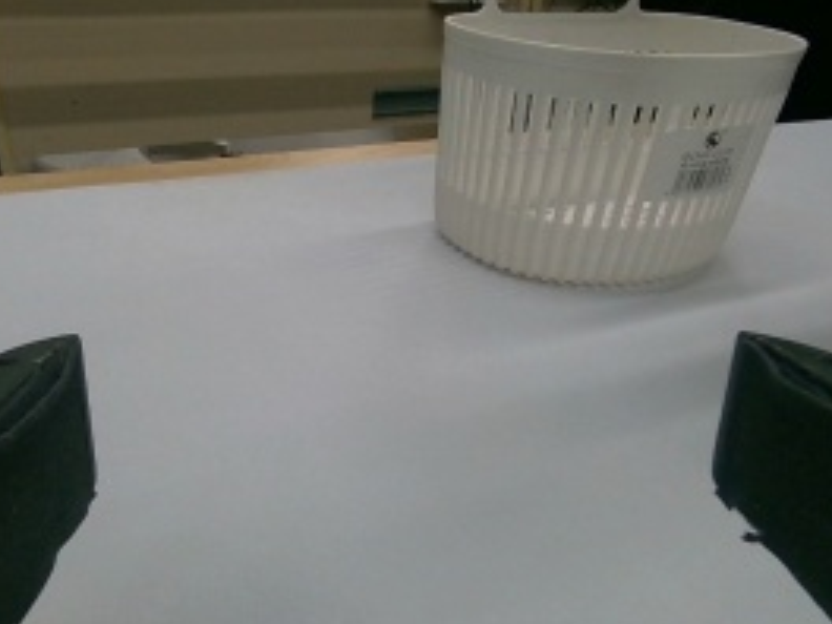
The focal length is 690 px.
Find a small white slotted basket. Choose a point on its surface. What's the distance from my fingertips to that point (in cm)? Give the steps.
Where the fingertips would meet: pixel (387, 366), depth ≈ 11.4 cm
Small white slotted basket: pixel (609, 108), depth ≈ 26.0 cm
Ahead = object depth - fingertip depth = 26.0 - 11.4 = 14.6 cm
Right of the fingertips ≈ 9.7 cm
Down from the fingertips ≈ -8.9 cm
Straight-line distance = sqrt(ahead^2 + right^2 + down^2) = sqrt(14.6^2 + 9.7^2 + (-8.9)^2) = 19.7 cm
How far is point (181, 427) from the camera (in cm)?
21.8
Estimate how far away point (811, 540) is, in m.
0.077
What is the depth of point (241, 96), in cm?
143.8
